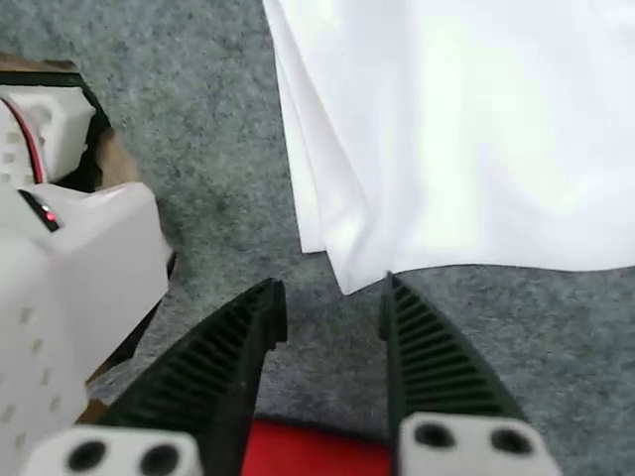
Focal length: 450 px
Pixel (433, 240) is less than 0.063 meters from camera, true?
No.
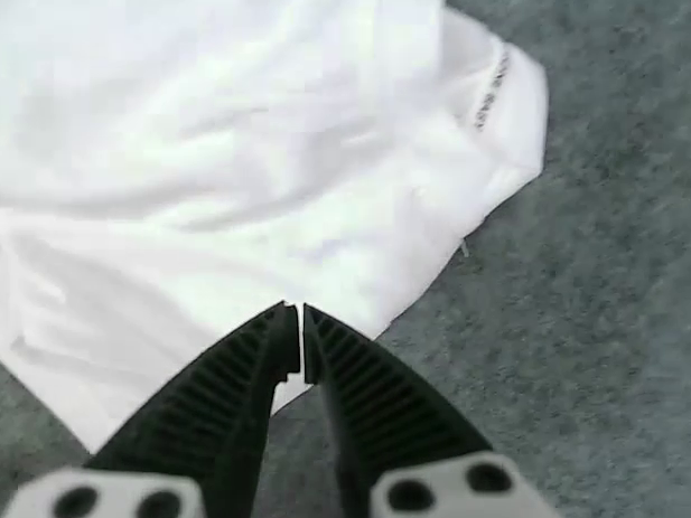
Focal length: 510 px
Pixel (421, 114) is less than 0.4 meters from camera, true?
Yes.
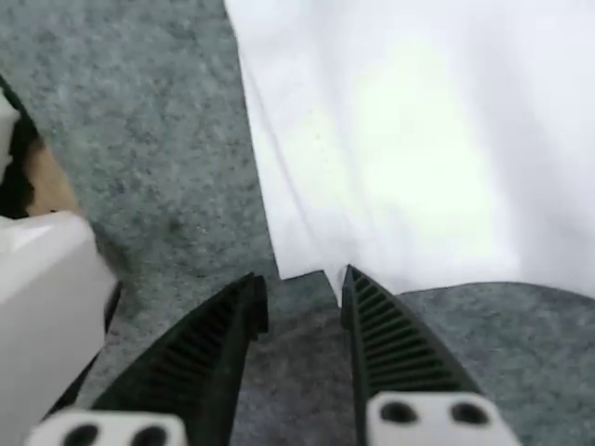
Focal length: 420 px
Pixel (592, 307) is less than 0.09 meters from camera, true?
No.
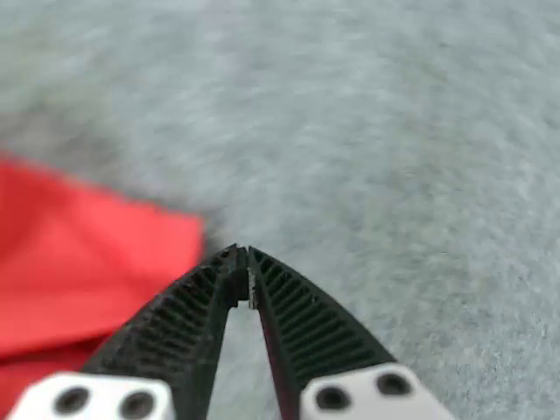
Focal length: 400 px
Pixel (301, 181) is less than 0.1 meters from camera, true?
No.
